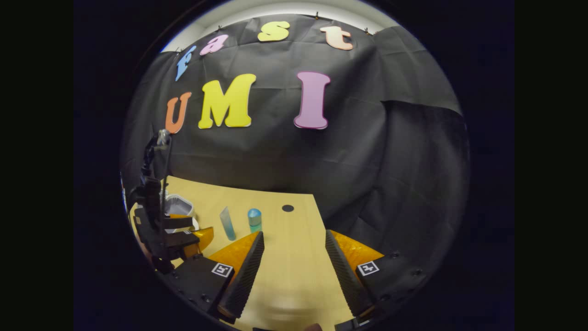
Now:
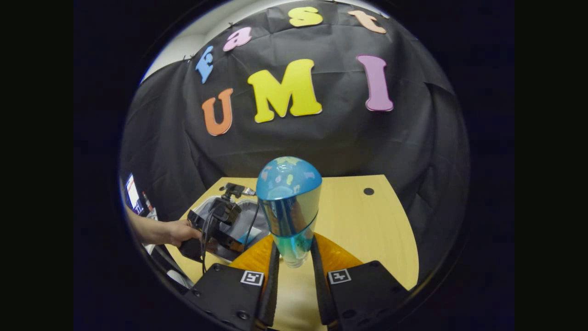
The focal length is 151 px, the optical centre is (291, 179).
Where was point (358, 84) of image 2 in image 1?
[291, 100]
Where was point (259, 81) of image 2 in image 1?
[210, 90]
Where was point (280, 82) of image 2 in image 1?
[224, 93]
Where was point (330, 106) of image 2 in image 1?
[260, 120]
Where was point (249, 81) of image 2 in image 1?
[203, 88]
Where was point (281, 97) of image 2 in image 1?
[221, 107]
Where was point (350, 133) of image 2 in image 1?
[272, 151]
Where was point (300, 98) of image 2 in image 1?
[235, 110]
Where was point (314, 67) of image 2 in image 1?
[256, 82]
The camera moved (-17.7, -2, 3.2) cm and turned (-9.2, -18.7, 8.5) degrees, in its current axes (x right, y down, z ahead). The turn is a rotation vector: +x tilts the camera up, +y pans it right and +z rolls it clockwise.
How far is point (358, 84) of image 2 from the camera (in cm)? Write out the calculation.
Same point in image 1: (291, 100)
Lens distortion: too large to triangulate
Depth by eye ~ 50.8 cm
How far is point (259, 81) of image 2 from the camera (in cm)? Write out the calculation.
Same point in image 1: (210, 90)
Lens distortion: too large to triangulate
Depth by eye ~ 61.3 cm
